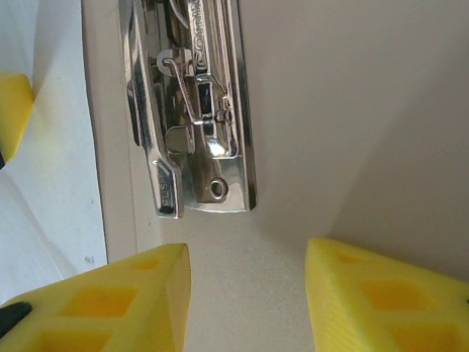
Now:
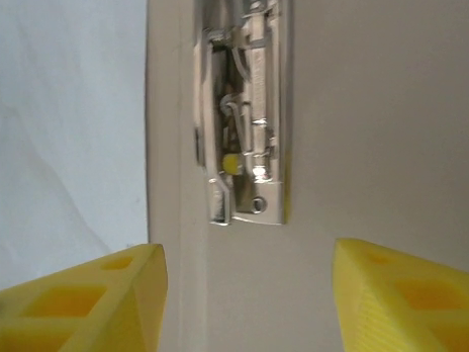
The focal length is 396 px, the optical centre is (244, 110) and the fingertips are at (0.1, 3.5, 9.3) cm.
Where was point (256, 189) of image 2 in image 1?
[213, 169]
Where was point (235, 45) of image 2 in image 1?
out of view
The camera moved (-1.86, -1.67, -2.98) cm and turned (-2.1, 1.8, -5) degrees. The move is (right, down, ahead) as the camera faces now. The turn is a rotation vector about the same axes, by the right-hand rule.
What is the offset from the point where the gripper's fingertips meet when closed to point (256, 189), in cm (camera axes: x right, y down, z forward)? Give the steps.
In image 1: (213, 169)
Lens distortion: small
Corrected for the turn = (213, 169) rotated by (2.1, -1.8, 5) degrees = (196, 151)
Shift in x = 196 - 256 = -60 px
Pixels from centre = 196 - 244 = -48 px
Depth = (focal length · move right - pixels from centre · move ahead) / shift = (396 · (-1.86) - (-48) · (-2.98)) / (-60) = (-736.56 - 143.04) / (-60) = -879.6 / (-60) = 14.7 cm
Right of the camera = (x - centre x) · depth / focal length = (256 - 244) · 14.7 / 396 = 0.4 cm
Down from the camera = (y - centre y) · depth / focal length = (189 - 110) · 14.7 / 396 = 2.9 cm
From the fingertips = (right, down, depth) - fingertips = (0.4, 2.9, 14.7) - (0.1, 3.5, 9.3) = (0.3, -0.6, 5.4) cm
Between the fingers? no
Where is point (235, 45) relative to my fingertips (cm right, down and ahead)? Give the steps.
In image 1: out of view, so can't triangulate
Depth ≈ 14.9 cm
Right of the camera = (x - centre x) · depth / focal length = (235 - 244) · 14.9 / 396 = -0.3 cm
Down from the camera = (y - centre y) · depth / focal length = (45 - 110) · 14.9 / 396 = -2.4 cm
From the fingertips = (right, down, depth) - fingertips = (-0.3, -2.4, 14.9) - (0.1, 3.5, 9.3) = (-0.4, -5.9, 5.6) cm
Between the fingers? no
